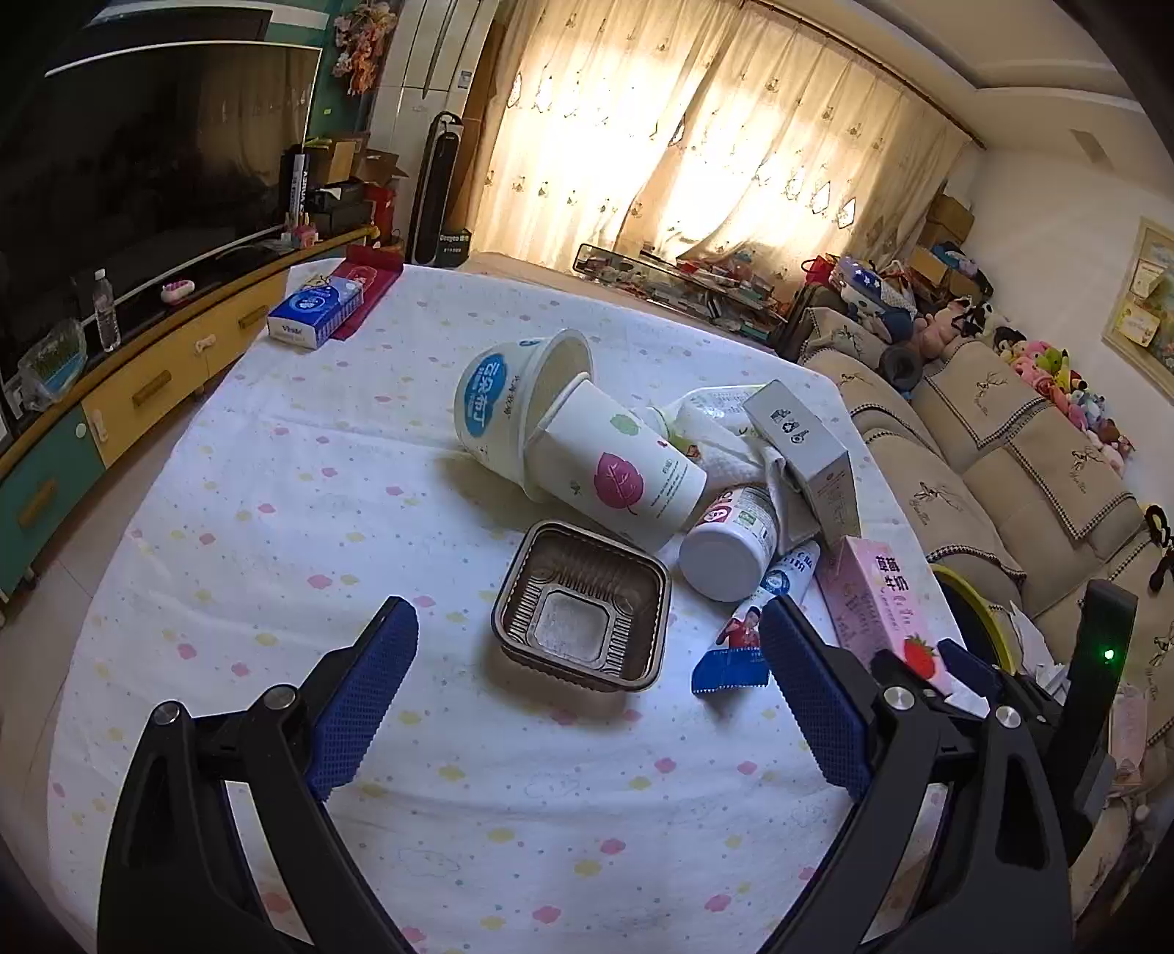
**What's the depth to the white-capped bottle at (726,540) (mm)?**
~215mm.

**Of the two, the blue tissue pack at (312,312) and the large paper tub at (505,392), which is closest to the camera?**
The large paper tub.

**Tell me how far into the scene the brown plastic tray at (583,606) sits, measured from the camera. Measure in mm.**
~211mm.

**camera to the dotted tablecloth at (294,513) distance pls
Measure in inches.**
~7.8in.

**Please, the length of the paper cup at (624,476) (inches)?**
~3.2in.

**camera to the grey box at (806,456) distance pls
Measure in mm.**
~224mm.

